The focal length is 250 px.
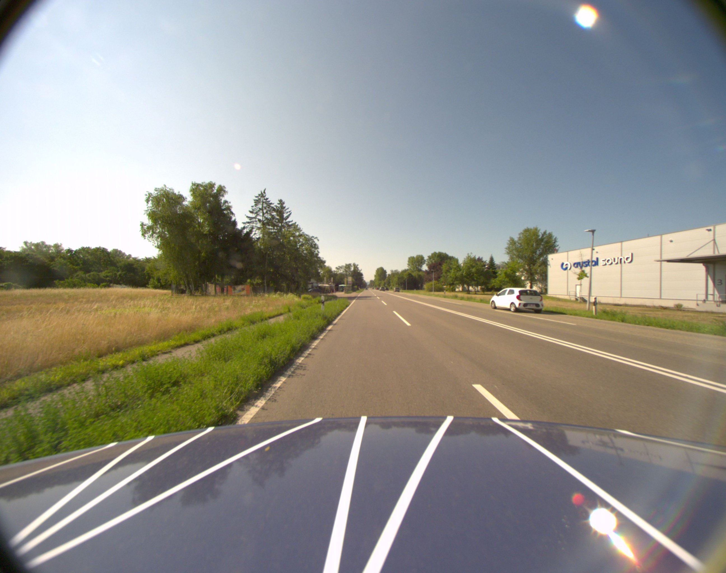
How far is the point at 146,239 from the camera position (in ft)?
113

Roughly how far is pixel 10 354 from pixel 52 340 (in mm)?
1348

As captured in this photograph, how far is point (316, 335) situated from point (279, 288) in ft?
111

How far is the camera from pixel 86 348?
599 centimetres

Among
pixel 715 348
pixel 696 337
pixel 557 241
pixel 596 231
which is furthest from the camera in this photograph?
pixel 557 241

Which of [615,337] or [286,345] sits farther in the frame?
[615,337]

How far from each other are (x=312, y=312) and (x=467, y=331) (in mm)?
7246

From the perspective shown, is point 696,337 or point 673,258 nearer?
point 696,337

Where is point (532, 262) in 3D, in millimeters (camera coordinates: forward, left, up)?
(67173, -44224, 7210)

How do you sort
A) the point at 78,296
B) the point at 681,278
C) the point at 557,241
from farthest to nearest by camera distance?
the point at 557,241 > the point at 681,278 > the point at 78,296

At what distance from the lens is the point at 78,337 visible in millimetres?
6750

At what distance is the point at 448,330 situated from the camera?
367 inches

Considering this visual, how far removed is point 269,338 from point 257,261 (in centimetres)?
3034

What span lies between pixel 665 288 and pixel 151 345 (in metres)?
51.1

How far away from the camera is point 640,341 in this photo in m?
7.53

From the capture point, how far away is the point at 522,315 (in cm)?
1441

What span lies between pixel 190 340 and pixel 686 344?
573 inches

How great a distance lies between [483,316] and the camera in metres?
13.6

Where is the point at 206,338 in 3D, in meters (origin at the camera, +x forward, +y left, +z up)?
(8.53, 5.30, -1.64)

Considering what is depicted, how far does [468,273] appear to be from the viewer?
5019cm

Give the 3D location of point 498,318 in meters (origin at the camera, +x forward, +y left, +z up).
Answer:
(12.35, -6.51, -1.43)

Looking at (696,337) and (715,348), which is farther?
(696,337)

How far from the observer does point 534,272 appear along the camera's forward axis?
2702 inches
